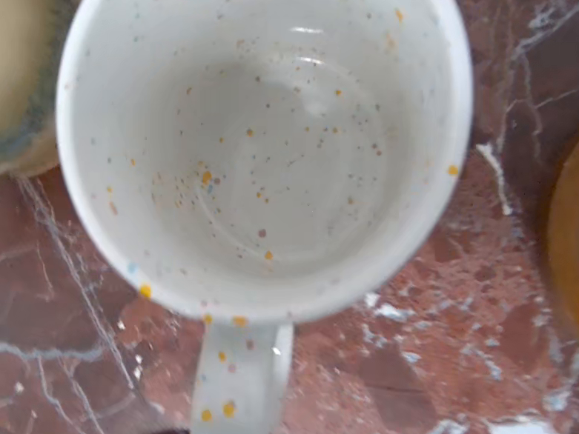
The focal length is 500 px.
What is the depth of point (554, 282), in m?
0.175
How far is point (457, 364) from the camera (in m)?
0.191
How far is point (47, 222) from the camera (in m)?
0.230
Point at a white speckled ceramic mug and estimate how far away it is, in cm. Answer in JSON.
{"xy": [267, 79], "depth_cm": 20.1}
